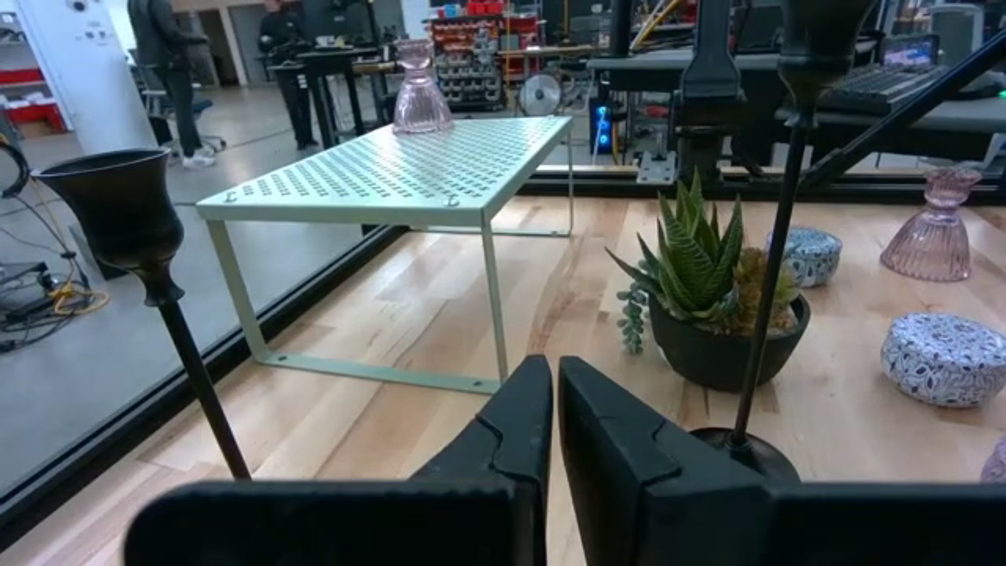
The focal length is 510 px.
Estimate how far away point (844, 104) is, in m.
0.877
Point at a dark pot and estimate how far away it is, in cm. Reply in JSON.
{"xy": [703, 354], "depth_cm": 33.8}
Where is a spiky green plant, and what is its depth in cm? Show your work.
Position in the image: (686, 275)
Opposite edges: (661, 216), (736, 290)
Apparent size = sqrt((736 - 661)**2 + (290 - 216)**2) = 105 px
True size ~ 6.9 cm
Depth = focal length * true size / apparent size = 510 * 6.9 / 105 = 33.5 cm
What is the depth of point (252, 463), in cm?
31.9
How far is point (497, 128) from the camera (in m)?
0.540
